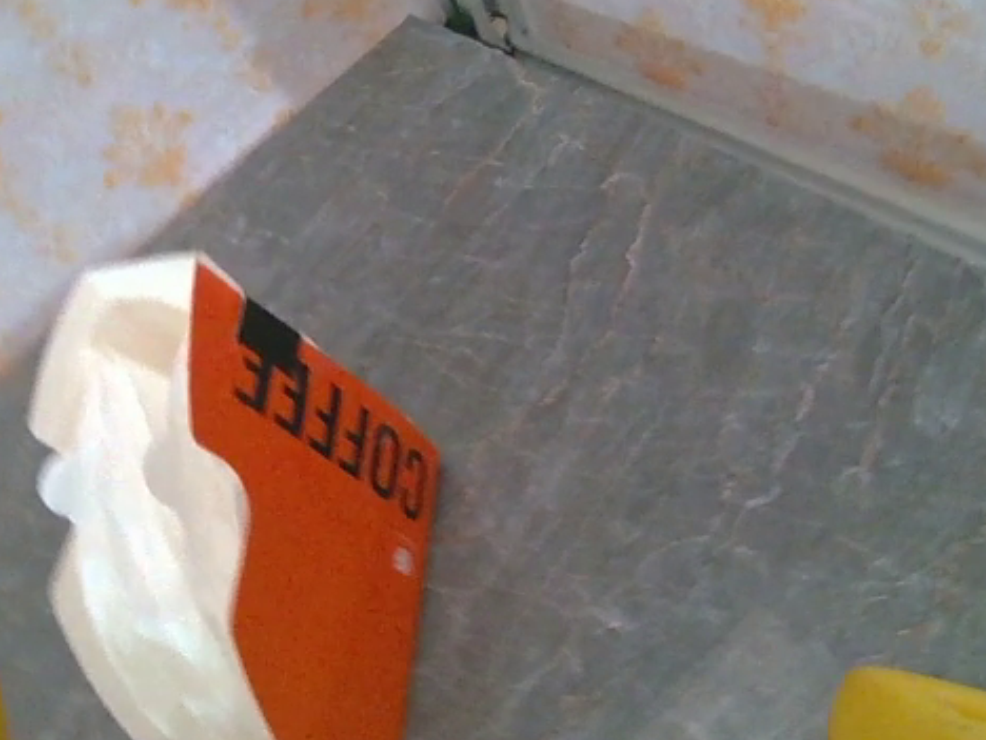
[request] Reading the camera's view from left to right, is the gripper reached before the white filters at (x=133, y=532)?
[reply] no
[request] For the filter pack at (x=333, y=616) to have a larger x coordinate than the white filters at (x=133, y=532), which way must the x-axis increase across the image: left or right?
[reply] right
